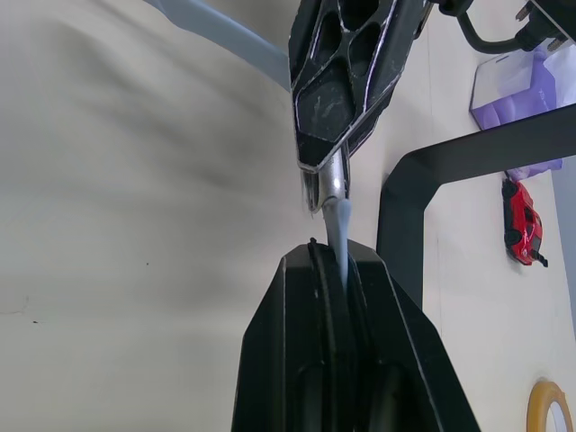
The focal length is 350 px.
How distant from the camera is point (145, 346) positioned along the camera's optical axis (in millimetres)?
122

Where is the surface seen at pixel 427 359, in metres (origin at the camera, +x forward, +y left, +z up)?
(0.059, -0.024, -0.025)

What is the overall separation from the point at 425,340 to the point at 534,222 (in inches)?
15.83

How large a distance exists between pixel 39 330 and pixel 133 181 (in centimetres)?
5.7

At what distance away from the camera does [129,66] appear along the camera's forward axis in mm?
135

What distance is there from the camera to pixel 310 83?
77 millimetres

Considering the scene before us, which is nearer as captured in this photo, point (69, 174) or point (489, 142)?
point (69, 174)

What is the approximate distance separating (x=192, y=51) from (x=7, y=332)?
125 mm

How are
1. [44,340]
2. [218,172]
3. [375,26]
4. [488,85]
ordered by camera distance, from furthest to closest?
1. [488,85]
2. [218,172]
3. [44,340]
4. [375,26]

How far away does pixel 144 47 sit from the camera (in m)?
0.141

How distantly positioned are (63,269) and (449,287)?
270 mm

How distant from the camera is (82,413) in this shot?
10.7cm

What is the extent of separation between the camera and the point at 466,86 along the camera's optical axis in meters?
0.377

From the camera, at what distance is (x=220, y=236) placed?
0.491ft

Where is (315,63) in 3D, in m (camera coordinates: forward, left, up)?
(0.078, -0.006, 0.033)

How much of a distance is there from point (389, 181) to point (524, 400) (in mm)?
295

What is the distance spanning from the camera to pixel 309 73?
0.078 metres

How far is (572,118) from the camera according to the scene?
0.569 feet

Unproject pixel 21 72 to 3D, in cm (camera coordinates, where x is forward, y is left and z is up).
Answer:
(11.2, 8.6, 4.5)

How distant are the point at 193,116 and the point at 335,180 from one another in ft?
0.308

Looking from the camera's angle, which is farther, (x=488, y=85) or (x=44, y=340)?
(x=488, y=85)

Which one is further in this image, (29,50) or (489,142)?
(489,142)

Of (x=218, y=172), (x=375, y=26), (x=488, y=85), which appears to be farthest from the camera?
(x=488, y=85)
